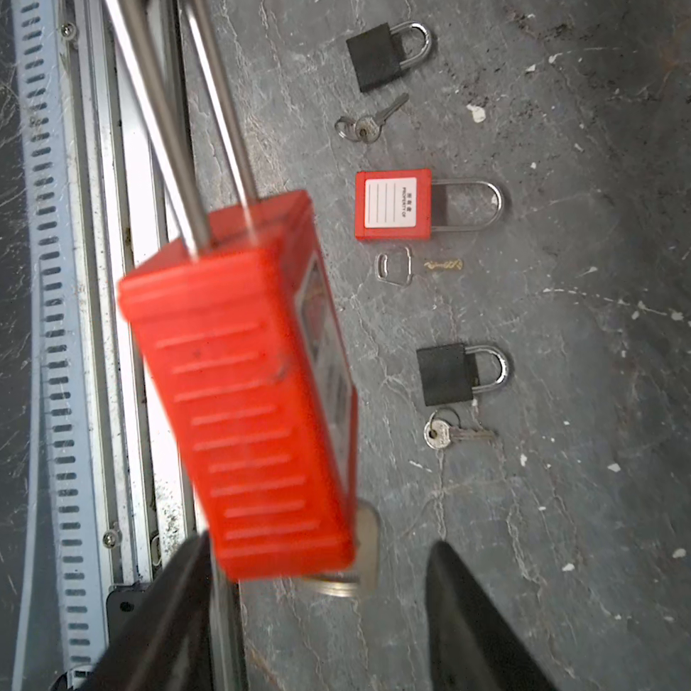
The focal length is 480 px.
Check whether the black padlock at (381, 62) sits less than 660 millimeters away from the jaw tips.

Yep

